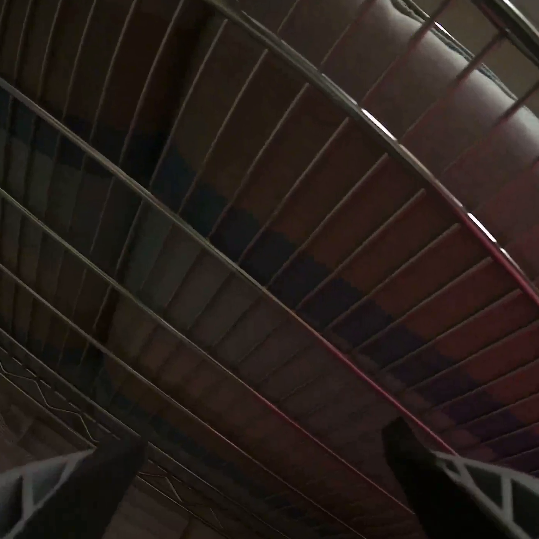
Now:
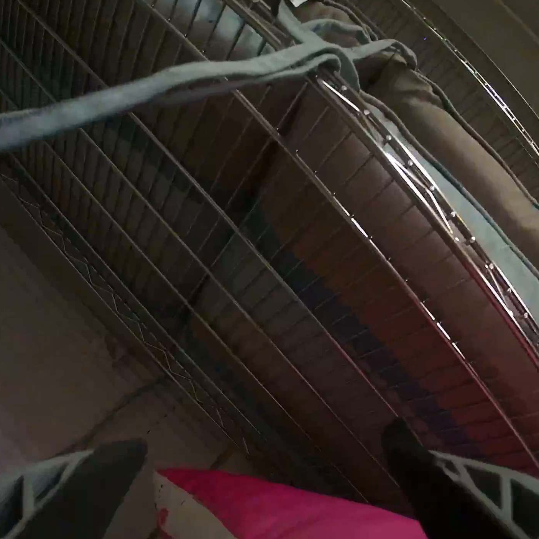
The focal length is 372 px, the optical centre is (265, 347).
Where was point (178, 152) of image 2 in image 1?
[33, 90]
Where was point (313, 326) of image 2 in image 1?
[296, 334]
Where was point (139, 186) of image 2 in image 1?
out of view
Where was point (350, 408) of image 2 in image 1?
[366, 447]
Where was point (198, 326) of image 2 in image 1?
[115, 369]
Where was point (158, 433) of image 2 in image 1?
hidden
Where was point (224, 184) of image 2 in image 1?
[112, 121]
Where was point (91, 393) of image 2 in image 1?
out of view
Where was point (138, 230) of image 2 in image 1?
[2, 243]
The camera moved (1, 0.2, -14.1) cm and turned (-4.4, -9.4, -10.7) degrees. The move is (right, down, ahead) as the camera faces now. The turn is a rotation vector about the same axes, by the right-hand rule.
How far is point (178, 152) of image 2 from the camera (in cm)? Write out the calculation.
Same point in image 1: (33, 90)
Lens distortion: too large to triangulate
Estimated depth ≈ 32.0 cm
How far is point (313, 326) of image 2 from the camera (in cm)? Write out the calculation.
Same point in image 1: (296, 334)
Lens distortion: small
Without the rotation = (296, 334) rotated by (4.4, 9.4, 10.7) degrees = (364, 317)
Disparity in x = 364 - 313 = 51 px
Pixels from centre = 364 - 265 = 99 px
Depth = (focal length * move right - pixels from centre * move ahead) / disparity = (372 * 1 - 99 * (-14.1)) / 51 = (372 - (-1395.9)) / 51 = 1767.9 / 51 = 34.7 cm
